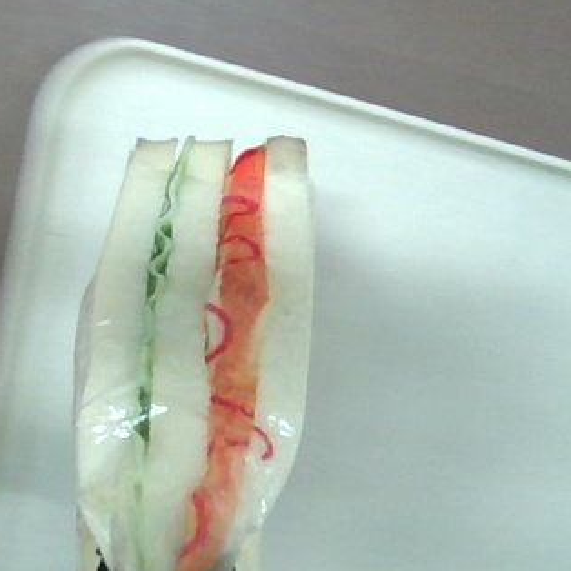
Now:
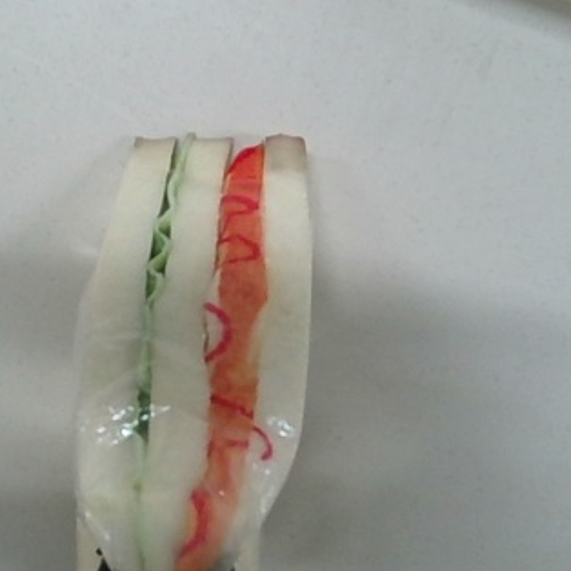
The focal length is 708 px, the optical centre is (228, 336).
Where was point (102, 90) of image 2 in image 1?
[367, 266]
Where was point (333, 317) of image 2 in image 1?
[518, 412]
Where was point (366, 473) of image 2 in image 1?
[536, 519]
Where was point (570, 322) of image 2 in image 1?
out of view
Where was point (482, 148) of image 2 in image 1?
out of view
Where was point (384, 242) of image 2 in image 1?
[557, 361]
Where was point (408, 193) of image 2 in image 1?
out of view
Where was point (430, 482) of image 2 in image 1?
out of view
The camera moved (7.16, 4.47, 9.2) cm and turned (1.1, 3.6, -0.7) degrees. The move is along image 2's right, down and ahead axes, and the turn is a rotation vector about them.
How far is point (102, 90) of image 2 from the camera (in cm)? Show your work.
In image 1: (367, 266)
Lens distortion: small
Without the rotation = (367, 266) rotated by (-1.1, -3.6, 0.7) degrees = (322, 282)
Shift in x = 322 − 102 = 220 px
Pixels from centre = 322 − 228 = 94 px
Depth = (focal length × move right − pixels from centre × move ahead) ÷ shift = (708 × 7.16 − 94 × 9.2) ÷ 220 = (5069.28 − 864.8) ÷ 220 = 4204.48 ÷ 220 = 19.1 cm
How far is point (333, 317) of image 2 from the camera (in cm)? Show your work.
In image 1: (518, 412)
Lens distortion: small
Without the rotation = (518, 412) rotated by (-1.1, -3.6, 0.7) degrees = (467, 427)
Shift in x = 467 − 333 = 134 px
Pixels from centre = 467 − 228 = 239 px
Depth = (focal length × move right − pixels from centre × move ahead) ÷ shift = (708 × 7.16 − 239 × 9.2) ÷ 134 = (5069.28 − 2198.8) ÷ 134 = 2870.48 ÷ 134 = 21.4 cm
